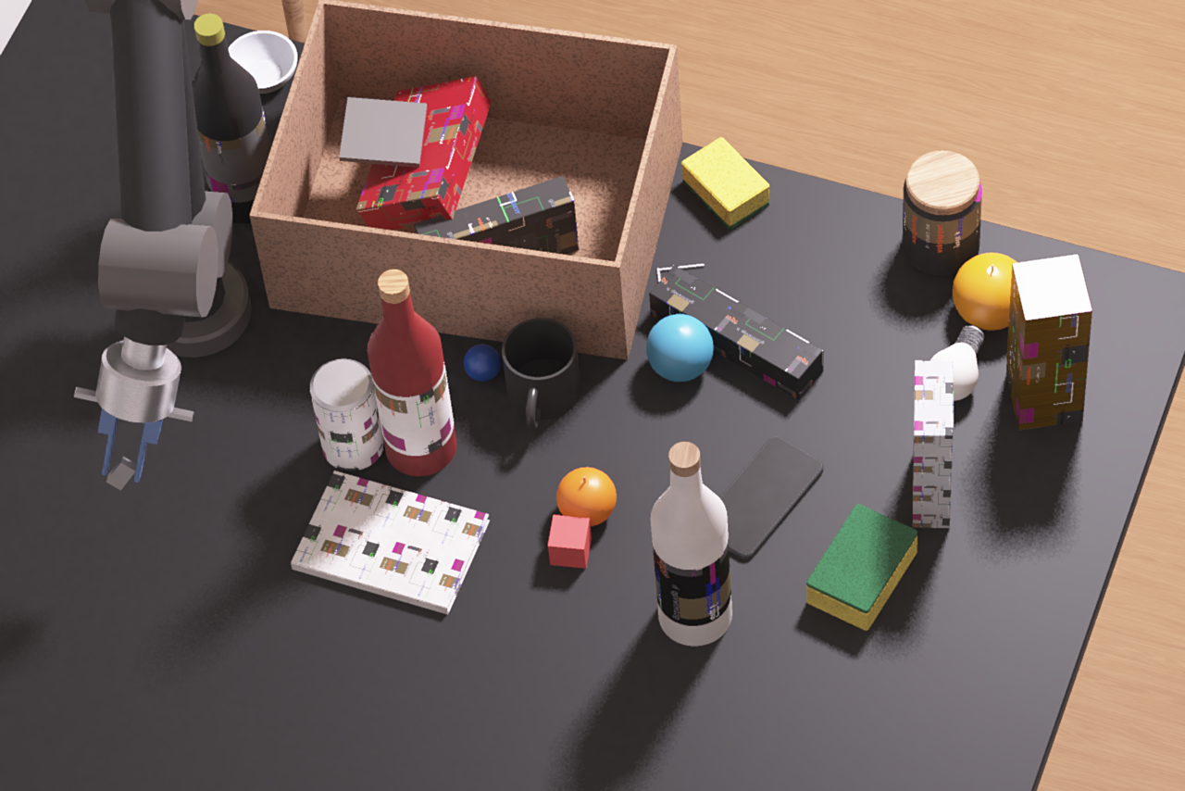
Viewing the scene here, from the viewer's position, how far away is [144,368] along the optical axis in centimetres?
390.4

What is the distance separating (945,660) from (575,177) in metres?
0.735

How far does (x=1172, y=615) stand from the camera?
4908 mm

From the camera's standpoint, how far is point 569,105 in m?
4.346

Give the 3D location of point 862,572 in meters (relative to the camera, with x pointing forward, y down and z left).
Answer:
(3.994, 0.181, -0.276)

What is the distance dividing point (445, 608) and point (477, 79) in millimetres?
626

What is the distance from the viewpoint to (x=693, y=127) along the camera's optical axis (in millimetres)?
5382

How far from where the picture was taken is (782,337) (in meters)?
4.162

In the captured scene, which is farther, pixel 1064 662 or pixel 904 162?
pixel 904 162

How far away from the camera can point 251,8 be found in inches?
218.34

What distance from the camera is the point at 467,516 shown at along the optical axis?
4.092 metres

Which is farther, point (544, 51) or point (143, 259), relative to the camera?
point (544, 51)

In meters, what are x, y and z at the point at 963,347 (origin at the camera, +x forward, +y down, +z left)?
(4.137, -0.050, -0.392)

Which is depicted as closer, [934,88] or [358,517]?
[358,517]

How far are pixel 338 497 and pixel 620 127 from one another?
0.561 m

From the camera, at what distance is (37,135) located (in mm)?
4425

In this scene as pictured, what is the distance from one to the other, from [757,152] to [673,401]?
1234 millimetres
